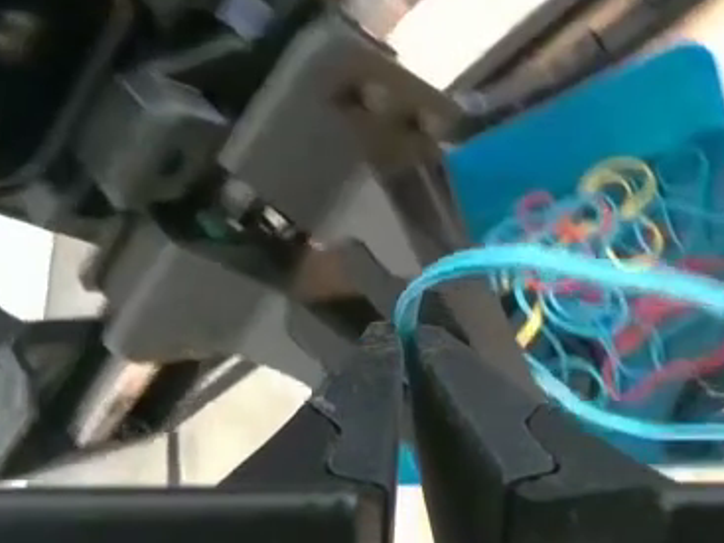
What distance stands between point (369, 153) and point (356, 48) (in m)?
0.019

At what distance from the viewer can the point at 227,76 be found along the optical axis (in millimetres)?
122

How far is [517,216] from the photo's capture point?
404 millimetres

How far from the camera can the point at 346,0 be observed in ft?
0.394

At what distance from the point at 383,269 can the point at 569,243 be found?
10.71 inches

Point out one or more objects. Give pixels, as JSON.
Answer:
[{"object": "blue rubber band", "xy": [618, 340]}]

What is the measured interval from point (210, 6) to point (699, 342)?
280 mm

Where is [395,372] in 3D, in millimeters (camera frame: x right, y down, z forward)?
(4, 13, 86)

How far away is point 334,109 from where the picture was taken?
108mm

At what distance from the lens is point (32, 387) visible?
0.454 ft

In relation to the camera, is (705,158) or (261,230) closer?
(261,230)

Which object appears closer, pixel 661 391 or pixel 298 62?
pixel 298 62

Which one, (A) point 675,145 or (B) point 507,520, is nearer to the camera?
(B) point 507,520

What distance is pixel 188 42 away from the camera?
119mm

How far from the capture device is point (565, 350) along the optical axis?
344mm

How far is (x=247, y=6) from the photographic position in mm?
126

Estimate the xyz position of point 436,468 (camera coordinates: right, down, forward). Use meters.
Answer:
(0.010, 0.027, 0.088)

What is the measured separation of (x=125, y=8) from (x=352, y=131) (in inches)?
1.80
